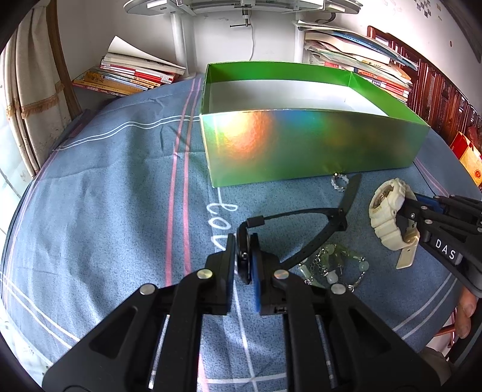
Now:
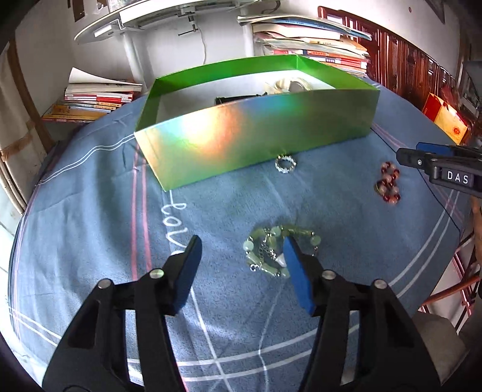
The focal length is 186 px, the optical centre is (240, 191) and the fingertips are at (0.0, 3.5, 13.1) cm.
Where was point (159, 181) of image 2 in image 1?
[210, 174]
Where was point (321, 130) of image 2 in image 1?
[372, 155]
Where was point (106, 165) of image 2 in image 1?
[139, 144]
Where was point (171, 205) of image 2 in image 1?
[220, 205]
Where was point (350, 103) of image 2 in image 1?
[399, 134]
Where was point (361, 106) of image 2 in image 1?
[408, 139]
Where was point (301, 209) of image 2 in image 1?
[353, 231]
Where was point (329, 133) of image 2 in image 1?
[378, 159]
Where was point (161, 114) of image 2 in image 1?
[212, 102]
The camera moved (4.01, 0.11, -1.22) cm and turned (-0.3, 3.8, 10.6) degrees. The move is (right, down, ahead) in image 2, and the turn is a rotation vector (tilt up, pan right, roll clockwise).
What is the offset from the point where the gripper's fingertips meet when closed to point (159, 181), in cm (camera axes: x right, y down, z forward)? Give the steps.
In image 1: (210, 174)
Lens distortion: too large to triangulate
Estimated depth ~ 16.6 cm
Right of the camera ~ -7.8 cm
Down from the camera ~ -1.0 cm
Offset = (right, down, depth) - fingertips = (-7.8, -1.0, 16.6) - (0.0, 3.5, 13.1) = (-7.8, -4.5, 3.5) cm
Between the fingers? no
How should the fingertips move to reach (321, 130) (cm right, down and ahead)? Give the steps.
In image 1: (372, 155)
Lens distortion: too large to triangulate
Estimated depth ~ 18.0 cm
Right of the camera ~ 8.8 cm
Down from the camera ~ -6.6 cm
Offset = (right, down, depth) - fingertips = (8.8, -6.6, 18.0) - (0.0, 3.5, 13.1) = (8.8, -10.1, 4.9) cm
Between the fingers? no
